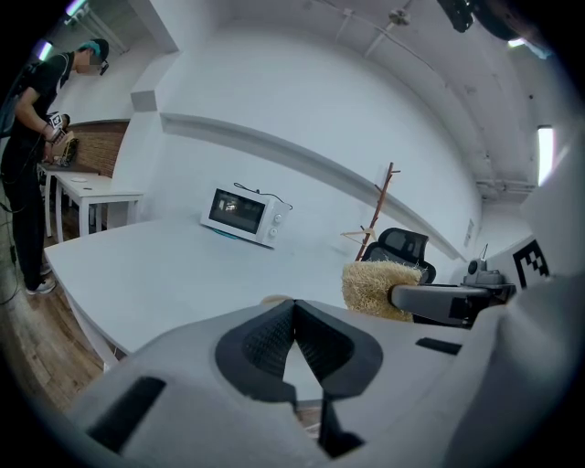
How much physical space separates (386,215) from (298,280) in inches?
51.37

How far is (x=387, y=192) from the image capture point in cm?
110.4

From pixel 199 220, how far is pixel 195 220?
0.110 ft

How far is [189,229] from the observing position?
0.551 m

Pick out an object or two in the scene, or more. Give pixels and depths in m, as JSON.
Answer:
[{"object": "scrubber", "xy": [379, 288], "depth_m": 0.124}]

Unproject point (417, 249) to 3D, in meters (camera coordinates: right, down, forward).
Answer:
(0.706, 0.098, 0.622)

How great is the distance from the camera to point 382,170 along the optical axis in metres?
1.056

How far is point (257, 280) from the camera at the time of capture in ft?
1.340

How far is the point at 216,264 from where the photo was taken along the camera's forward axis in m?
0.395

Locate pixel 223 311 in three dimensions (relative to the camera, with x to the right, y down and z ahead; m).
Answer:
(-0.141, 0.161, 0.243)

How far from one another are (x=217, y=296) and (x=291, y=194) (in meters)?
1.006

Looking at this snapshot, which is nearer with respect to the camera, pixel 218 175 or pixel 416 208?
pixel 218 175

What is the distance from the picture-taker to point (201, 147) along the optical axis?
3.152 feet

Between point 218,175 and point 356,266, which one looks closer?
point 356,266

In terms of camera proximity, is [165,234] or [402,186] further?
[402,186]

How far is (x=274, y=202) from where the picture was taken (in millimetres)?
662

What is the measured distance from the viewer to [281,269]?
1.793 feet

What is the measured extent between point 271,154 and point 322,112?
21.65 inches
